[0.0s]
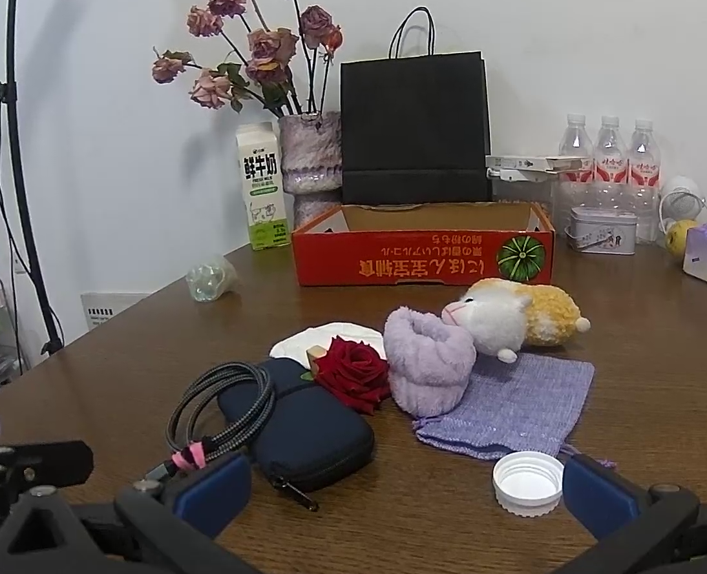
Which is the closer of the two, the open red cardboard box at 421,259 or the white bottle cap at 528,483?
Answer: white bottle cap
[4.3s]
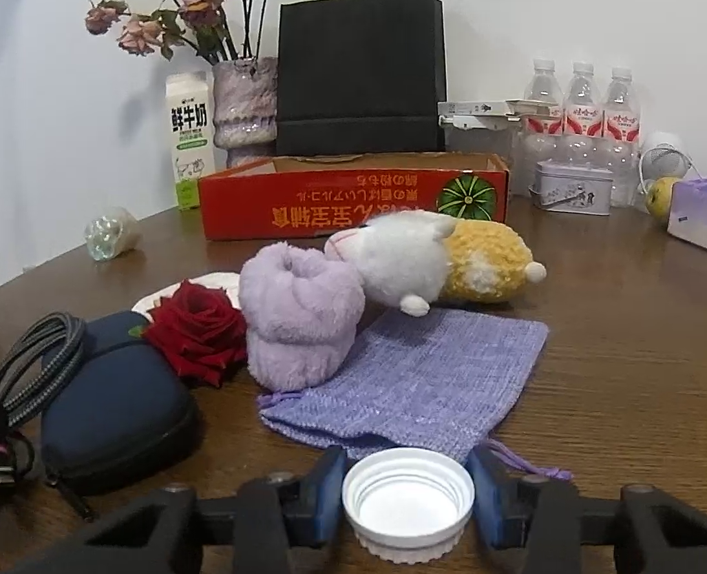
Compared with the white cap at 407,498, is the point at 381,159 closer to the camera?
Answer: no
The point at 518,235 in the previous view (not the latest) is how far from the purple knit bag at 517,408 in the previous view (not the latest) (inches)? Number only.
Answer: 11.3
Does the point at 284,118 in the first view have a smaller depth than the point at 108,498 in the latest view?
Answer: no
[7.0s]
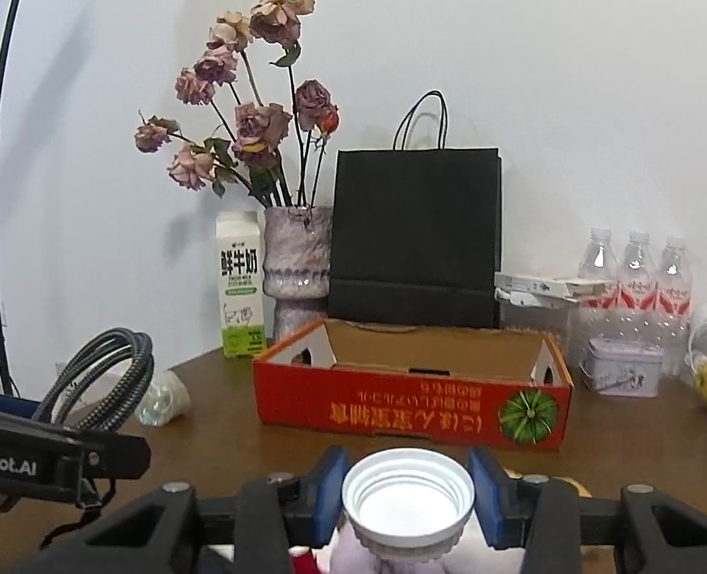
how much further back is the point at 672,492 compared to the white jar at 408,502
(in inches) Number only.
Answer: 7.9
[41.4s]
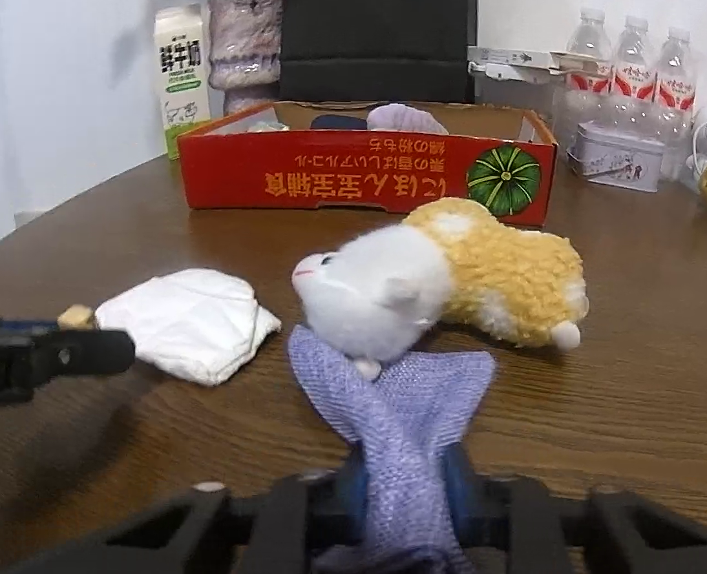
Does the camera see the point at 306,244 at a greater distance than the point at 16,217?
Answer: no
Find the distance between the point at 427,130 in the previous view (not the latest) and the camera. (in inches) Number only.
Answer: 30.4
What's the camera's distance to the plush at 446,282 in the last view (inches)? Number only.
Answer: 8.1
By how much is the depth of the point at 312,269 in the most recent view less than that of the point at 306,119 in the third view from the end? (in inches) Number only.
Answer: 20.1
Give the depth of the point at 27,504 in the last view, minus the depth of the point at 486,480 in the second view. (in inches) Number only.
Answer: 1.7
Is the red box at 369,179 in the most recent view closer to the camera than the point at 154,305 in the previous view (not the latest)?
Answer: yes
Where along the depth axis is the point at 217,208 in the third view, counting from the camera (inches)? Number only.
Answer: 37.4
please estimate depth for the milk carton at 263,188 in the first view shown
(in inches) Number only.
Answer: 33.8
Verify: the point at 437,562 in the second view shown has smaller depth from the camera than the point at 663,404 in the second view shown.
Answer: yes
